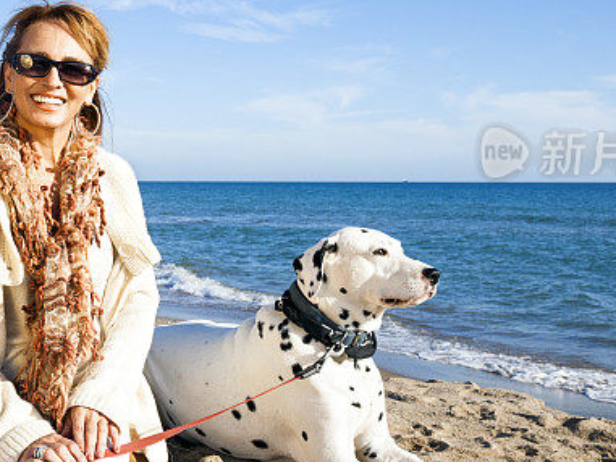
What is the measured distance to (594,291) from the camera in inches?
543

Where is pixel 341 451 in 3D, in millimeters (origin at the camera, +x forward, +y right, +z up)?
(3511, 135, -995)

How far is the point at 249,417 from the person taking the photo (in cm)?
372

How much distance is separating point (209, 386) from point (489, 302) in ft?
29.2

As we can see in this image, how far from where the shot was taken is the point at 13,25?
2.87 meters

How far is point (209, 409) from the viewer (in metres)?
3.83

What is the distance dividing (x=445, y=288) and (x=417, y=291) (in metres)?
10.6

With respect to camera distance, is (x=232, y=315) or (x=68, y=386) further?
(x=232, y=315)

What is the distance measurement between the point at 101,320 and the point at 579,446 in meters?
3.34

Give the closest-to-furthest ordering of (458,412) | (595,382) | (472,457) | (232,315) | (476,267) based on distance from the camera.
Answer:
(472,457) → (458,412) → (595,382) → (232,315) → (476,267)

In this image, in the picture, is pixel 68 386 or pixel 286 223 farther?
pixel 286 223

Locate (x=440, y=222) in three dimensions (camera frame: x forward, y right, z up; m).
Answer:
(38.20, 6.46, 0.54)

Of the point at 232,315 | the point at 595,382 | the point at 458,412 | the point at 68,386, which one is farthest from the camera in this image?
the point at 232,315

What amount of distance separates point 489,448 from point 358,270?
2058mm

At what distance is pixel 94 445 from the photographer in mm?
2745

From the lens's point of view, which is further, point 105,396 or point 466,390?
point 466,390

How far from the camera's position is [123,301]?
3.12 m

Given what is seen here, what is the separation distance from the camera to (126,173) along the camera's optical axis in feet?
10.2

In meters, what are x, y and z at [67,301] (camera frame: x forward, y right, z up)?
(2.77, -0.94, -0.28)

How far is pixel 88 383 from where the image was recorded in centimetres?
283

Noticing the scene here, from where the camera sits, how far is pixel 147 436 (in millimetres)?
3183

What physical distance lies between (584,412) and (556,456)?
1799 mm

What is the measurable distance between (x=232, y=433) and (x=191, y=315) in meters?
6.30
